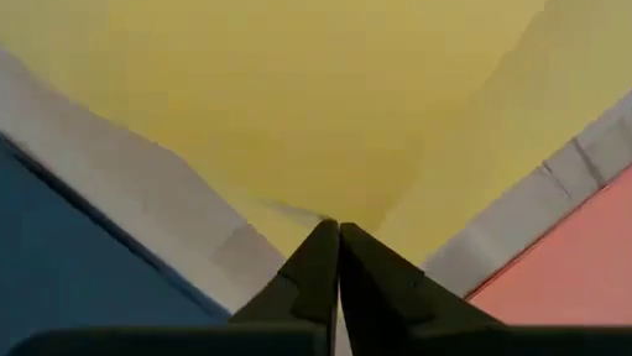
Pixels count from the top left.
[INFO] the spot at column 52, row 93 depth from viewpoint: 21 cm
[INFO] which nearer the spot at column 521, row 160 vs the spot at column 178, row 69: The spot at column 178, row 69
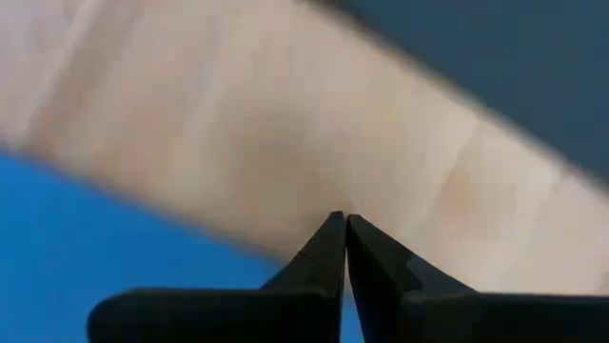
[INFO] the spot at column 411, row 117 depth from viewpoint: 12 cm
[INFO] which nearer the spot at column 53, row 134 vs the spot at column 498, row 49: The spot at column 53, row 134
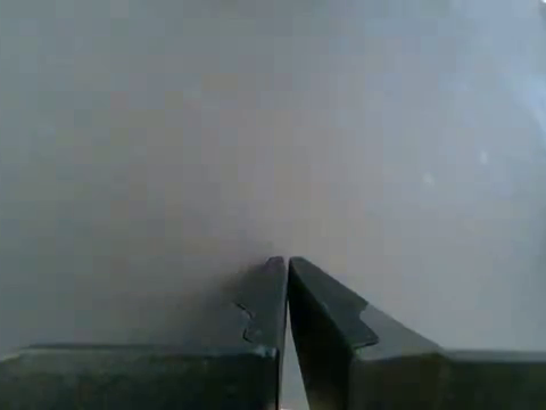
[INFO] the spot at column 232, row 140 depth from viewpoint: 12 cm
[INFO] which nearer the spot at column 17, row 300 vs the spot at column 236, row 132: The spot at column 17, row 300
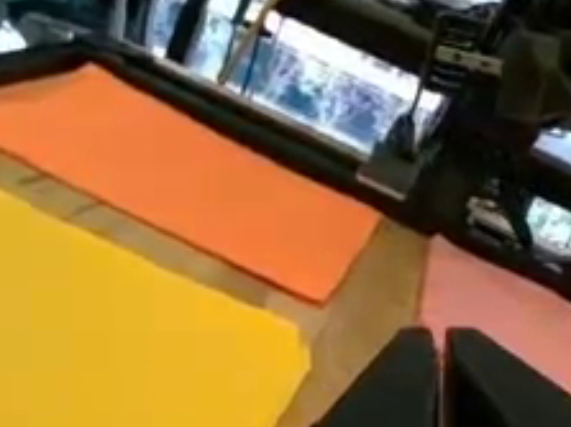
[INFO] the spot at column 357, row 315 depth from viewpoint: 57 cm
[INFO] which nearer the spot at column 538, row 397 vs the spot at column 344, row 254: The spot at column 538, row 397
